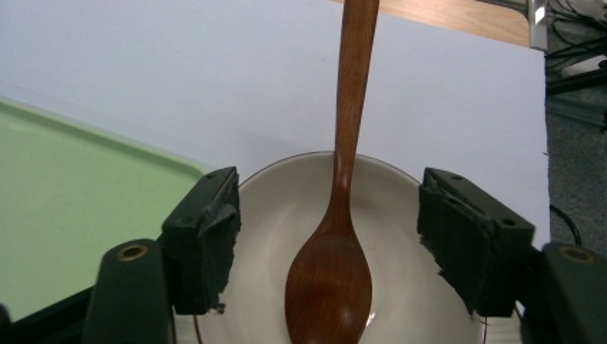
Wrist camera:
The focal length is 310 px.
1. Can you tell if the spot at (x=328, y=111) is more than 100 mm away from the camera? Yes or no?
Yes.
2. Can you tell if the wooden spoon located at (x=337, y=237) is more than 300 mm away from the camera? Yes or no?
No.
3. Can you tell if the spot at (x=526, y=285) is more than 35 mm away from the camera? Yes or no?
Yes.
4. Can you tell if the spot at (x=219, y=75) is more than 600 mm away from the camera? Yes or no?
No.
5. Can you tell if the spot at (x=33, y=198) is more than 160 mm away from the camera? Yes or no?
Yes.
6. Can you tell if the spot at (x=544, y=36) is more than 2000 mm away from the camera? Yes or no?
No.
